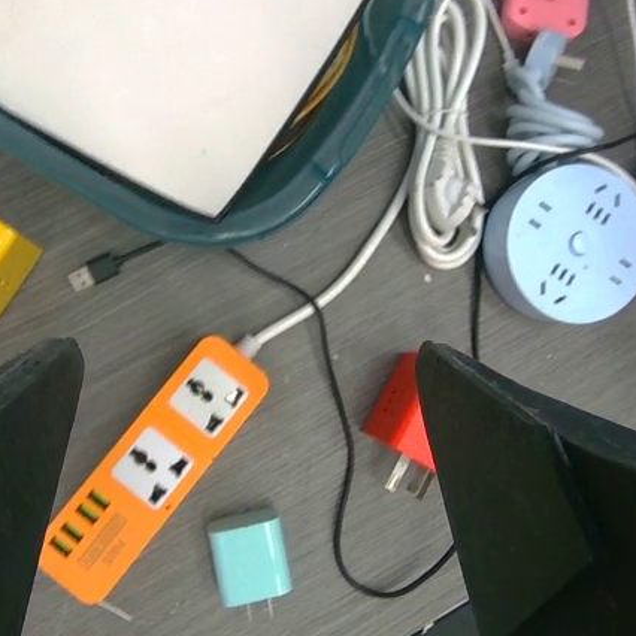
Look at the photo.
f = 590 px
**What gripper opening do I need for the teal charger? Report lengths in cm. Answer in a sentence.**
Edge to edge, the teal charger spans 4.1 cm.

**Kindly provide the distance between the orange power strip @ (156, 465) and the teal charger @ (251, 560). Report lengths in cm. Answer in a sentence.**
In the real scene, the orange power strip and the teal charger are separated by 7.6 cm, point to point.

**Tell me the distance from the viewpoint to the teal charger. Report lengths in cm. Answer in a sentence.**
The distance between the lens and the teal charger is 32.7 cm.

